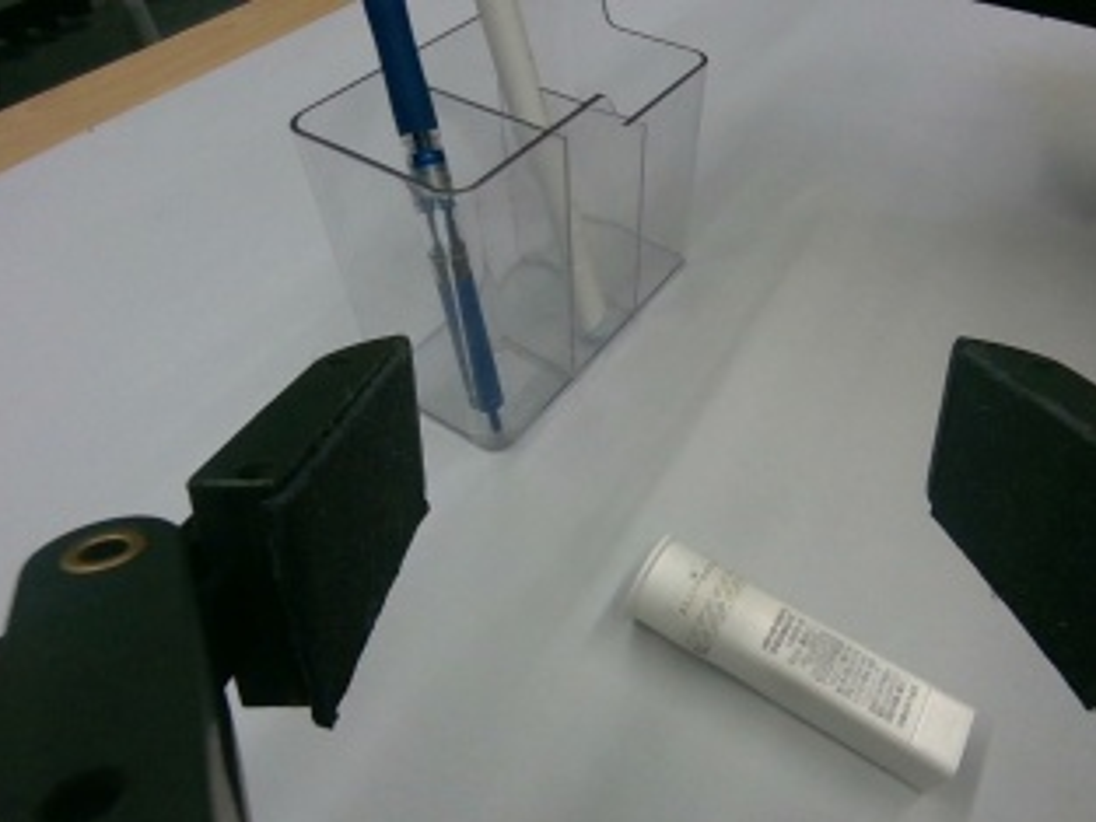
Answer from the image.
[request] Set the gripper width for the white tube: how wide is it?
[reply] About 23 millimetres.
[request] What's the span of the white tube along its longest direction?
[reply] Roughly 89 millimetres at its longest.
